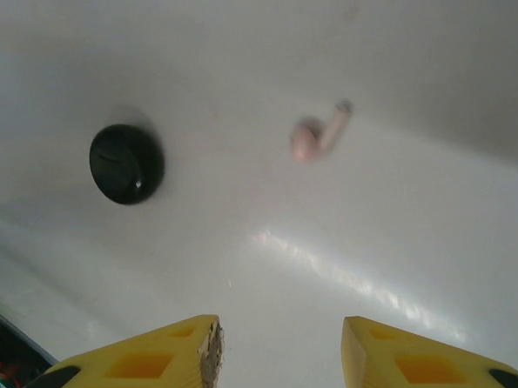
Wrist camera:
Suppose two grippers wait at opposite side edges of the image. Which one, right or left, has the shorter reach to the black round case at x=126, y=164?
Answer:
left
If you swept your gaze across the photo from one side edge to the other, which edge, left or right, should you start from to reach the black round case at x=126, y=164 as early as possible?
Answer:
left
